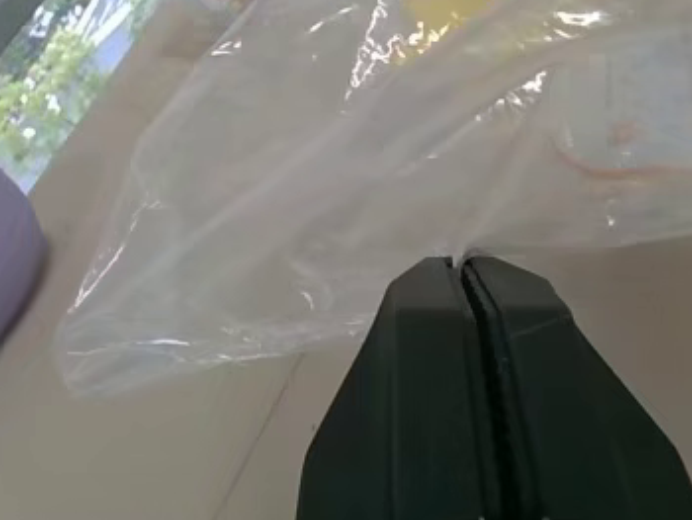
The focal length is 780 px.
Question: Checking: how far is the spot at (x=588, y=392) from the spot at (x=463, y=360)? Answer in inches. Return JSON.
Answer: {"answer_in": 0.4}

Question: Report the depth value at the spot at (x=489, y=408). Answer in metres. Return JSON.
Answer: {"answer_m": 0.067}

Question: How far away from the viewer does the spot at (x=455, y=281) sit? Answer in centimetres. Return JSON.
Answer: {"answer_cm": 8.8}

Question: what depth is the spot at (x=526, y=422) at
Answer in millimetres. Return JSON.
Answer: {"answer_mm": 63}

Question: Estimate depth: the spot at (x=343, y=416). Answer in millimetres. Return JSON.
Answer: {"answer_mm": 71}

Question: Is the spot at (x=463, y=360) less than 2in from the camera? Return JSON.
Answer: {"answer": false}

